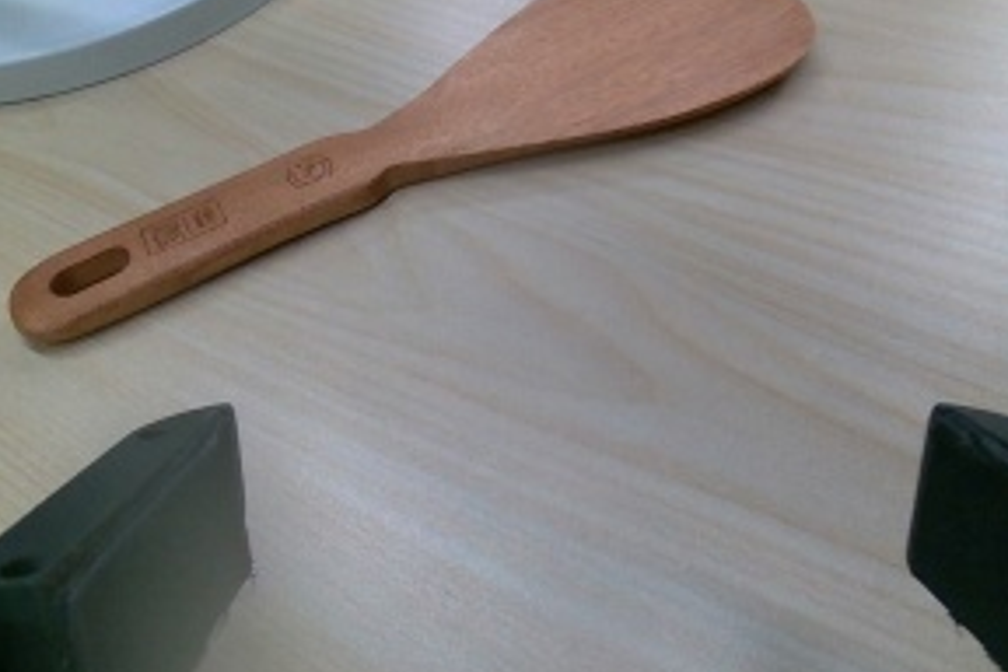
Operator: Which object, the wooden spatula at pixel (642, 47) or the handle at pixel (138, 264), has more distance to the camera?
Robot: That's the wooden spatula.
